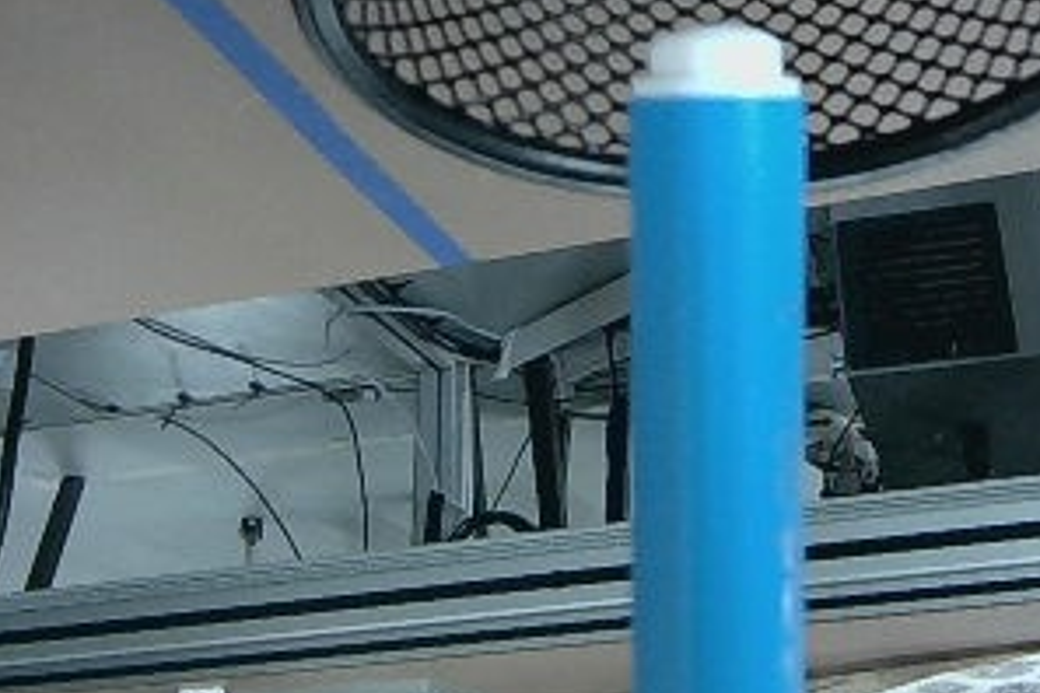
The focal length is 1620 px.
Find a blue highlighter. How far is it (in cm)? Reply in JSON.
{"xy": [719, 120], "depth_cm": 12.0}
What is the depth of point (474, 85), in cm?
18.9
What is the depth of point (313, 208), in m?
0.412
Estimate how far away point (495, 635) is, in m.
1.024
